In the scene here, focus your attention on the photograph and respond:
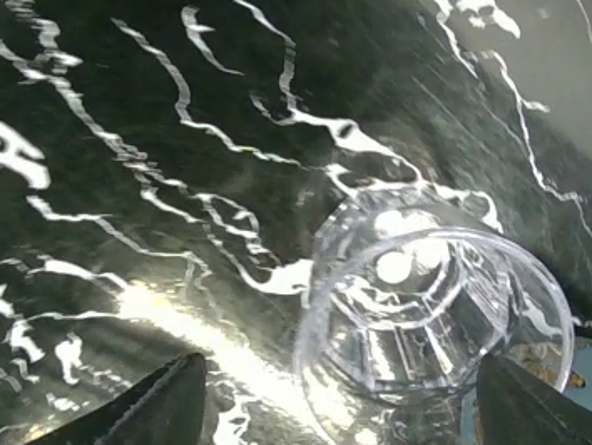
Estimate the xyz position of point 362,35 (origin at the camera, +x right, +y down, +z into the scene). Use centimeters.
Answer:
(2.5, -6.8, 24.8)

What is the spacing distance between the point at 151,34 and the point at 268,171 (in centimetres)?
6.5

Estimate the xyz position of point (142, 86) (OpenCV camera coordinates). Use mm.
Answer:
(-56, -50, 253)

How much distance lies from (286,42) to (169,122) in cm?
5.3

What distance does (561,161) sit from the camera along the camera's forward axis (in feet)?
0.860

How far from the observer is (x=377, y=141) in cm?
26.0

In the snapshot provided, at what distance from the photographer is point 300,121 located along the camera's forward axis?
0.257 metres

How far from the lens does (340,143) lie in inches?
10.23

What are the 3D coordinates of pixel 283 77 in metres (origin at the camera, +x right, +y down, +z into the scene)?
(-0.004, -0.054, 0.253)

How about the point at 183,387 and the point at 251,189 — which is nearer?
the point at 183,387

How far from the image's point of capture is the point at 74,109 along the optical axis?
0.256 meters

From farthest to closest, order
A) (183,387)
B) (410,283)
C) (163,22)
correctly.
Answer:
(410,283)
(163,22)
(183,387)

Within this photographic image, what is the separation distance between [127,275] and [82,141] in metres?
0.056

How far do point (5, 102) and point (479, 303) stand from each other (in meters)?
0.195

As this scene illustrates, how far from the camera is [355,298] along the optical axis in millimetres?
278

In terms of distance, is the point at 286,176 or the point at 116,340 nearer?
the point at 286,176

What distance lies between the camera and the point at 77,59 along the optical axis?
25.1 cm

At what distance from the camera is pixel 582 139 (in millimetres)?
260

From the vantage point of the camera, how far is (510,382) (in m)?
0.120

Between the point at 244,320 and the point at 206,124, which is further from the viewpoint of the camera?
the point at 244,320

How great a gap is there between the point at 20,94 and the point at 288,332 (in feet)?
0.457

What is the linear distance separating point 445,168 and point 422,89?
0.032m

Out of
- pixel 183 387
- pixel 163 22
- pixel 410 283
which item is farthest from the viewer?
pixel 410 283
